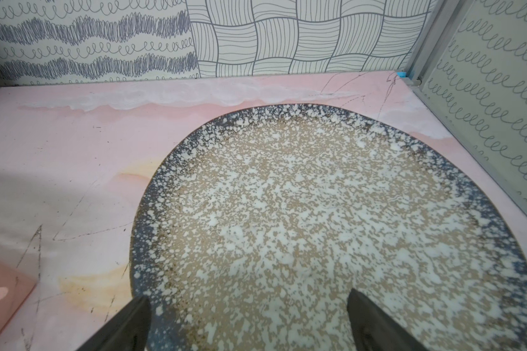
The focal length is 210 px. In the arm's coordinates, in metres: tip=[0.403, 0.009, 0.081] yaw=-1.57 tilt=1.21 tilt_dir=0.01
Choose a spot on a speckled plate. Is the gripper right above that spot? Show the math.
Speckled plate: at (305, 213)
Where the gripper would land: (249, 330)
Offset right in the picture ≈ 0.049 m
Offset up in the picture ≈ 0.081 m
Picture right, in the arm's axes = (cos(yaw), sin(yaw)) = (cos(-1.57), sin(-1.57)) = (0.001, -1.000)
Picture up, in the arm's axes = (-sin(yaw), cos(yaw)) = (1.000, 0.001)
Move = offset right · picture right + offset up · picture up = 0.049 · (0.001, -1.000) + 0.081 · (1.000, 0.001) = (0.081, -0.049) m
Target = tip + move = (0.403, 0.009) + (0.081, -0.049) = (0.484, -0.040) m
Length of the move = √(0.081² + (-0.049)²) = 0.095 m
Lined up (within 0.02 m)? 0.095 ≥ 0.02, so no
